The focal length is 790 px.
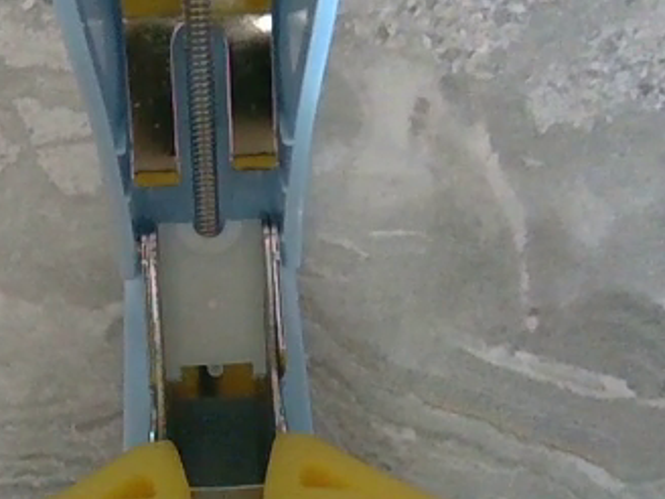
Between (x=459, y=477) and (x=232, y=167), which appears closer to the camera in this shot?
(x=232, y=167)

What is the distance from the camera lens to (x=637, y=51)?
0.397 feet

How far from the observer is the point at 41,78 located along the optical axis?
0.11m

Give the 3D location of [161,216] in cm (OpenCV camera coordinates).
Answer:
(-2.1, -0.4, 9.7)

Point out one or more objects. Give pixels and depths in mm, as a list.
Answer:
- stapler (195, 5): 83 mm

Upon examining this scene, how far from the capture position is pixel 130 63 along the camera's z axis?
84mm

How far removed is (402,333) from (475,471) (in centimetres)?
2.3

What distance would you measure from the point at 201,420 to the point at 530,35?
7.2cm

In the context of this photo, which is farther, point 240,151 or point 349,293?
point 349,293

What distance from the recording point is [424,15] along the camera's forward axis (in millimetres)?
116

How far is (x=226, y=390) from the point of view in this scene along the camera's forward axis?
10.2 centimetres

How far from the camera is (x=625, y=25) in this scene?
0.395 feet

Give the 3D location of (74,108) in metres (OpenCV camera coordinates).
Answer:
(-0.037, -0.020, 0.109)

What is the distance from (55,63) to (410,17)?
52mm

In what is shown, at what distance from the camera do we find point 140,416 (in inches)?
3.93

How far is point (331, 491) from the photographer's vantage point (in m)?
0.08
